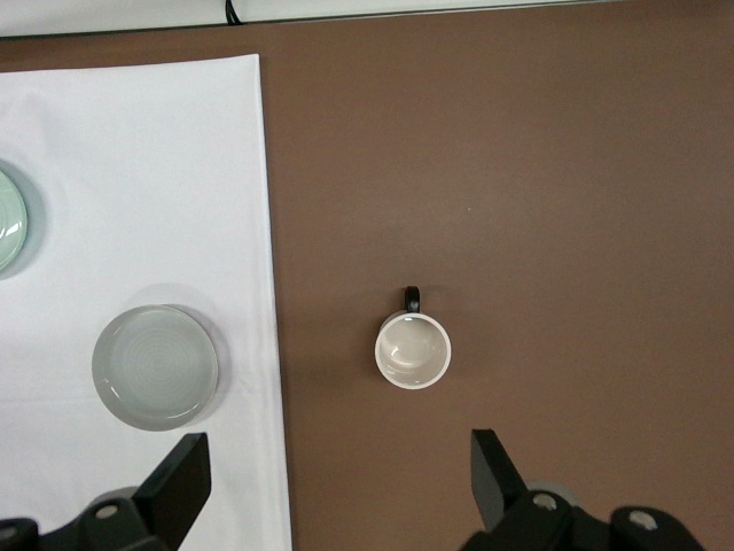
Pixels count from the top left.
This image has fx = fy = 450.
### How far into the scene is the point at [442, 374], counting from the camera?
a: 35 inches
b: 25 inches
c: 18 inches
b

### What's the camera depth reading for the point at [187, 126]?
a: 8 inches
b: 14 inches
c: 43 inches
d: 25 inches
d

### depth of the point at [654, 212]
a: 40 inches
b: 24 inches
b

